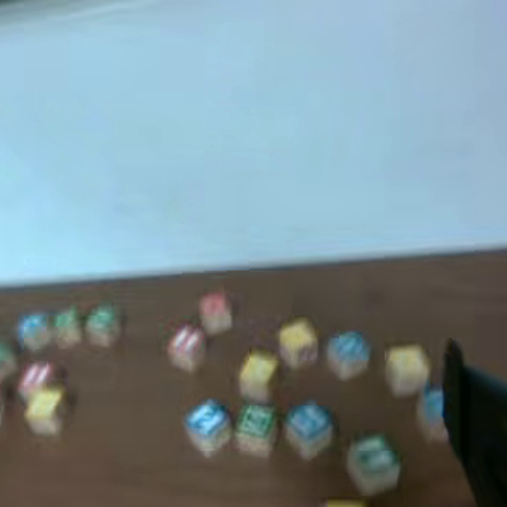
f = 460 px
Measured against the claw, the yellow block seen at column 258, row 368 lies right.
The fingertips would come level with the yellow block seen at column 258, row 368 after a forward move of 0.310 m.
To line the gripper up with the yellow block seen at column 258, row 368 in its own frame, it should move 0.059 m to the right and 0.236 m down.
